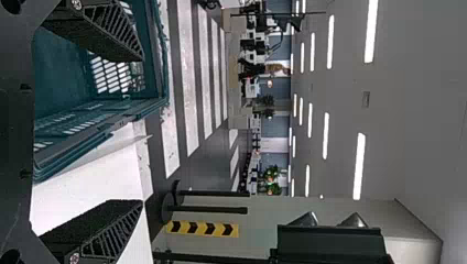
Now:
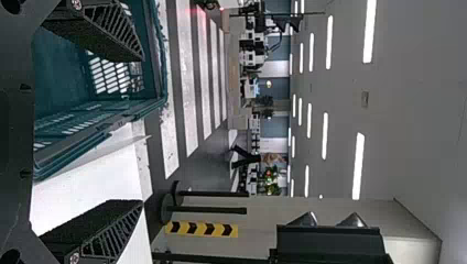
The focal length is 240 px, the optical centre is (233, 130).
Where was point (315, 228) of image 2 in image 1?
[315, 228]
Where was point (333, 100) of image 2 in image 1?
[334, 100]
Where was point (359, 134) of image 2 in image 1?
[360, 134]
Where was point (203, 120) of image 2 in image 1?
[203, 119]
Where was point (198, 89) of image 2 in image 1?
[199, 89]
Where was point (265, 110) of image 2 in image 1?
[266, 110]
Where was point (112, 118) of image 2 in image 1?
[114, 118]
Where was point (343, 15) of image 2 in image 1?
[344, 15]
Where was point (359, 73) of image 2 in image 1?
[360, 73]
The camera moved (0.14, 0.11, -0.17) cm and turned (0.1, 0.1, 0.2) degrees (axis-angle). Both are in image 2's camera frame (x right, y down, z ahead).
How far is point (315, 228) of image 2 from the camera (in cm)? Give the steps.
Same point in image 1: (315, 228)
Lens distortion: small
Corrected for the turn = (315, 228) rotated by (-0.1, -0.1, -0.2) degrees = (315, 228)
Parallax in x = 315 - 315 = 0 px, too small to triangulate
Depth by eye ≈ 169.6 cm
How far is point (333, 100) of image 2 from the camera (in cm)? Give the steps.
Same point in image 1: (334, 100)
Lens distortion: small
Corrected for the turn = (334, 100) rotated by (-0.1, -0.1, -0.2) degrees = (333, 100)
Parallax in x = 333 - 333 = 0 px, too small to triangulate
Depth by eye ≈ 561.2 cm
